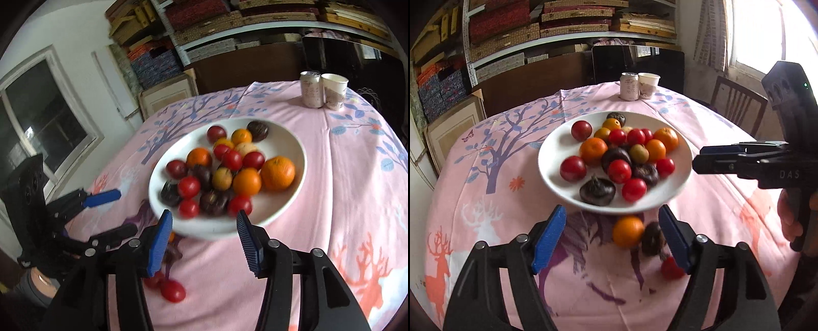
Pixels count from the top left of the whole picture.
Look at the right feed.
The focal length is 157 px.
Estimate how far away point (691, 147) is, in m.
0.30
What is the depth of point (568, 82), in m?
1.02
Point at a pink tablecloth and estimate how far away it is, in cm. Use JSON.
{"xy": [517, 163], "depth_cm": 27.2}
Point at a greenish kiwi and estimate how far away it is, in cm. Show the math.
Pixel: (639, 152)
Endpoints: (632, 146), (646, 161)
Size in pixels = sqrt((646 - 632)^2 + (161 - 146)^2) = 21 px
True size ≈ 3.1 cm
Depth = focal length * true size / size in pixels = 157 * 3.1 / 21 = 23.2 cm
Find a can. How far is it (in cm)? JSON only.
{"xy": [628, 86], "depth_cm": 44.9}
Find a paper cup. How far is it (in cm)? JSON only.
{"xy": [647, 84], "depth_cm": 45.5}
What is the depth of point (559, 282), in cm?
13.3
